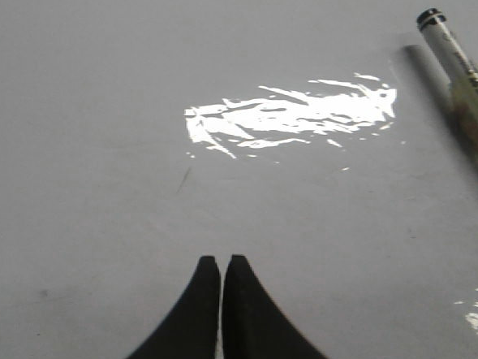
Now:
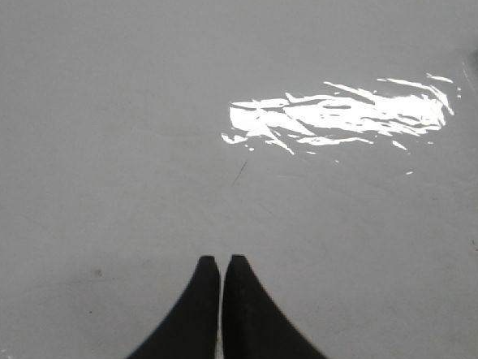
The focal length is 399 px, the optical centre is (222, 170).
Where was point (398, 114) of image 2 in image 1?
[331, 114]
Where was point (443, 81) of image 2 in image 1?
[370, 79]
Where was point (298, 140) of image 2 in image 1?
[238, 145]
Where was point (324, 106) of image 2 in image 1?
[261, 110]
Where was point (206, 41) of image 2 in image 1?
[141, 51]
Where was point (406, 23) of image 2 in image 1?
[333, 27]
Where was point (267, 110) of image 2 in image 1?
[206, 116]
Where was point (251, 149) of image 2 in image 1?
[193, 156]
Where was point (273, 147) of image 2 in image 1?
[215, 152]
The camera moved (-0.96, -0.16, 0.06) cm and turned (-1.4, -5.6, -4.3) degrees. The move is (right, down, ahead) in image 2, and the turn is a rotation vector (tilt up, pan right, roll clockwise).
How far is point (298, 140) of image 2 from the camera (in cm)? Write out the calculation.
Same point in image 1: (238, 145)
Lens distortion: small
Without the rotation = (238, 145) rotated by (1.4, 5.6, 4.3) degrees = (280, 138)
Parallax in x = 280 - 298 = -18 px
Pixels from centre = 280 - 222 = 58 px
Depth = (focal length * move right - pixels from centre * move ahead) / parallax = (399 * (-0.96) - 58 * 0.06) / (-18) = (-383.04 - 3.48) / (-18) = -386.52 / (-18) = 21.5 cm
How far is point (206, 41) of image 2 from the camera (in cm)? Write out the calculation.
Same point in image 1: (141, 51)
Lens distortion: small
Without the rotation = (141, 51) rotated by (1.4, 5.6, 4.3) degrees = (190, 38)
Parallax in x = 190 - 206 = -16 px
Pixels from centre = 190 - 222 = -32 px
Depth = (focal length * move right - pixels from centre * move ahead) / parallax = (399 * (-0.96) - (-32) * 0.06) / (-16) = (-383.04 - (-1.92)) / (-16) = -381.12 / (-16) = 23.8 cm
